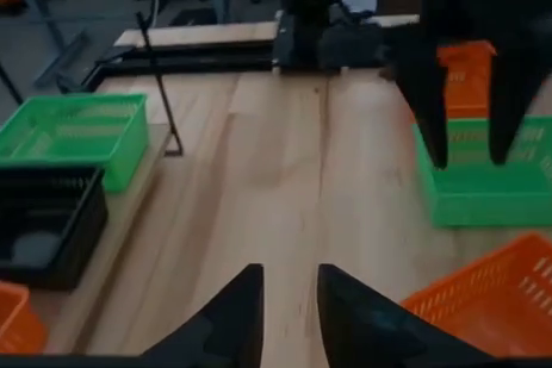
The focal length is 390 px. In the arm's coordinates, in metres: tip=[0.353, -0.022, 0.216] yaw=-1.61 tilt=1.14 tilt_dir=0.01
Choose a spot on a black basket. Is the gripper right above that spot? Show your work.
Black basket: pixel (10, 222)
Where the gripper would land: below the image
Gap right in the image ≈ -0.286 m
Gap up in the image ≈ 0.213 m
Image right, in the arm's axes = (cos(yaw), sin(yaw)) = (cos(-1.61), sin(-1.61)) = (-0.039, -0.999)
Image up, in the arm's axes = (-sin(yaw), cos(yaw)) = (0.999, -0.039)
Move = gap right × image right + gap up × image up = -0.286 × (-0.039, -0.999) + 0.213 × (0.999, -0.039) = (0.224, 0.277) m
New position = tip + move = (0.353, -0.022) + (0.224, 0.277) = (0.577, 0.255) m
Length of the move = √(0.224² + 0.277²) = 0.356 m
Lined up (within 0.02 m)? 0.356 ≥ 0.02, so no
